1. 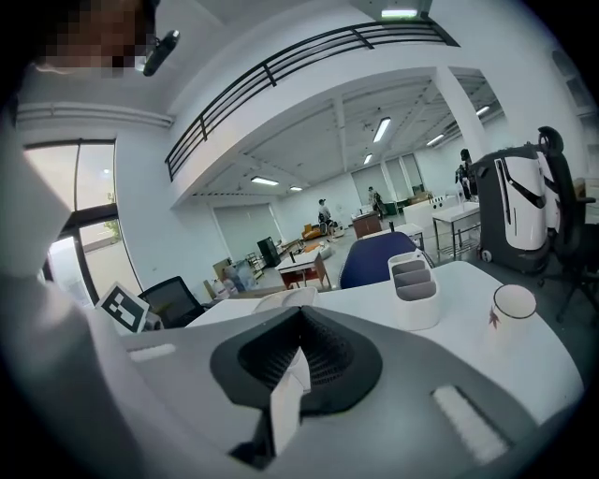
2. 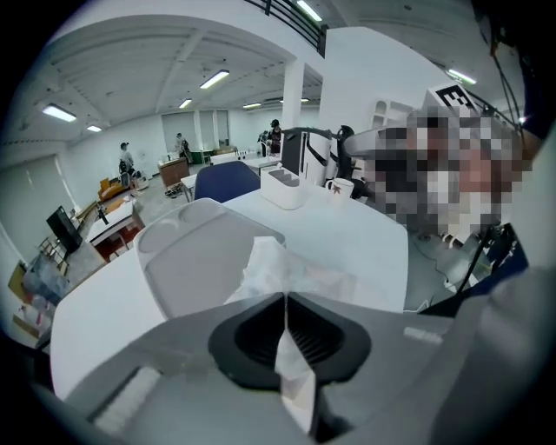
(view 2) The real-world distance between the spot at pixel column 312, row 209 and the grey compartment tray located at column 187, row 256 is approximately 0.4 m.
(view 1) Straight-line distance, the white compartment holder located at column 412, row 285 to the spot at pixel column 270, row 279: 3.7 m.
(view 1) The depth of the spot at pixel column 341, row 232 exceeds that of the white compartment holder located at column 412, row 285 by 4.9 m.
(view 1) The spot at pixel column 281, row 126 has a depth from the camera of 2.0 m.
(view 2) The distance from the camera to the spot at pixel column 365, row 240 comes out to 0.3 m.
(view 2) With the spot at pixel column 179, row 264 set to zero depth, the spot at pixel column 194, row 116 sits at 3.6 m.
